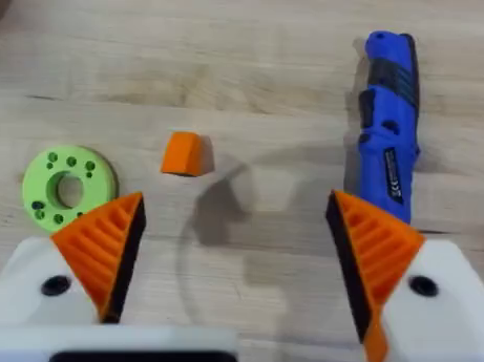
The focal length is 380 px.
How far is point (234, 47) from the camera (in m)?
0.389
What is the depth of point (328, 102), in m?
0.383
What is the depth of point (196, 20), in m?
0.391
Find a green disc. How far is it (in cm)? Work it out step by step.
Pixel: (63, 161)
Edge pixels: (24, 205), (104, 160)
Size in the image = sqrt((104 - 24)^2 + (205 - 160)^2) = 92 px
Actual size: about 9.0 cm
Distance from the camera = focal length * actual size / size in the image = 380 * 9.0 / 92 = 37.2 cm
